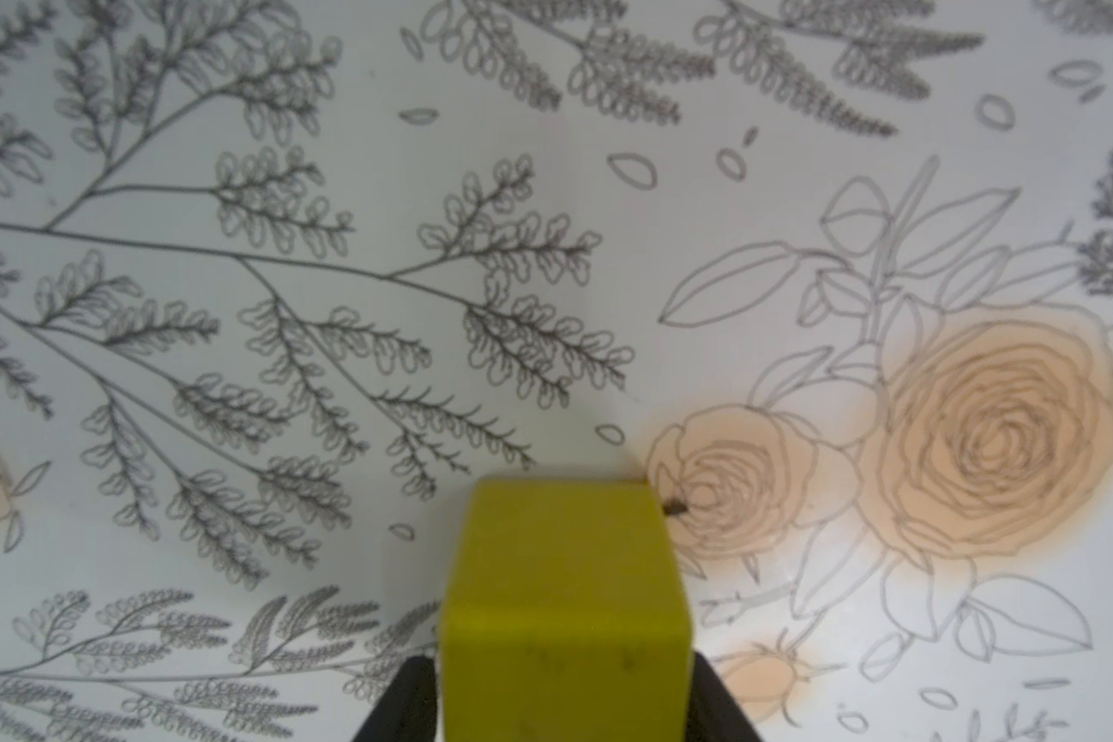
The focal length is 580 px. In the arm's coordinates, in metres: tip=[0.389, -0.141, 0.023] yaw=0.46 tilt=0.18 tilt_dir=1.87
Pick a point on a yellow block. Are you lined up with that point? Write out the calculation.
Yellow block: pixel (562, 623)
Spot straight below the gripper: (546, 679)
Error right in the picture: about 0.002 m
Error up in the picture: about 0.028 m
Picture right, in the arm's axes = (cos(yaw), sin(yaw)) = (cos(0.46), sin(0.46)) = (0.896, 0.444)
Picture up, in the arm's axes = (-sin(yaw), cos(yaw)) = (-0.444, 0.896)
Move = error right * picture right + error up * picture up = 0.002 * (0.896, 0.444) + 0.028 * (-0.444, 0.896) = (-0.011, 0.026) m
Goal = tip + move = (0.389, -0.141) + (-0.011, 0.026) = (0.378, -0.115) m
Length of the move = sqrt((-0.011)^2 + 0.026^2) = 0.028 m
Lined up (within 0.02 m)? 0.028 >= 0.02, so no
